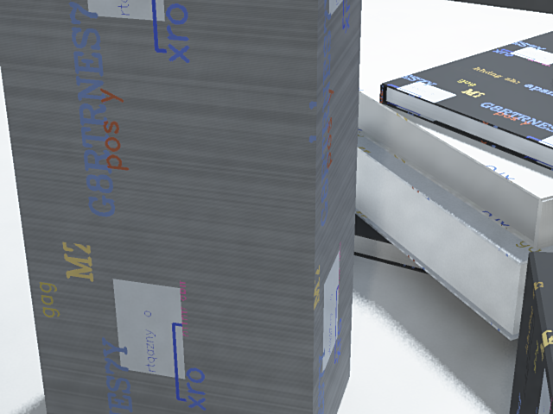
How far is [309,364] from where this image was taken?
0.311 meters

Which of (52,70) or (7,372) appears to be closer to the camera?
(52,70)

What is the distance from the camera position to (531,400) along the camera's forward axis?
0.192m

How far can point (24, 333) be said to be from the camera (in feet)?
1.356

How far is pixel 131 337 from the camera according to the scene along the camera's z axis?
0.325m

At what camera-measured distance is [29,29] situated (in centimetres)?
28.6

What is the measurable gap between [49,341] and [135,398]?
0.034m

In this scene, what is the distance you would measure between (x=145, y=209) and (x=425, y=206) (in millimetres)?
160

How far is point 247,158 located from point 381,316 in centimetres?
15.8

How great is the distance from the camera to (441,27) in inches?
30.86

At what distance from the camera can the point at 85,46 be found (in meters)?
0.283

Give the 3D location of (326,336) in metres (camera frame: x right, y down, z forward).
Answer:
(0.016, 0.041, 0.326)

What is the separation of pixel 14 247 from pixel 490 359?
224 millimetres

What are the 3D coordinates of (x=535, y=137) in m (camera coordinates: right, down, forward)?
(0.100, -0.027, 0.397)

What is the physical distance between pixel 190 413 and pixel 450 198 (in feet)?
0.487

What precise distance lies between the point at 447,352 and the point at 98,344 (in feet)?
0.468

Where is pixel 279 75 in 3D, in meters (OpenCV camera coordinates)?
(0.001, -0.035, 0.272)

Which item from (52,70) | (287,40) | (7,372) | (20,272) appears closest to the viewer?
(287,40)

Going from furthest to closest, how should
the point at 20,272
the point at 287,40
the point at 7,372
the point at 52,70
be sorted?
the point at 20,272 → the point at 7,372 → the point at 52,70 → the point at 287,40

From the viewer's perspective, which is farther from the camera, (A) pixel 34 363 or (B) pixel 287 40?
(A) pixel 34 363

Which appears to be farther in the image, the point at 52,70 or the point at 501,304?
the point at 501,304

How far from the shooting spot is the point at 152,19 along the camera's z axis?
27.4 centimetres

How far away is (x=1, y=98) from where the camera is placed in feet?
2.138
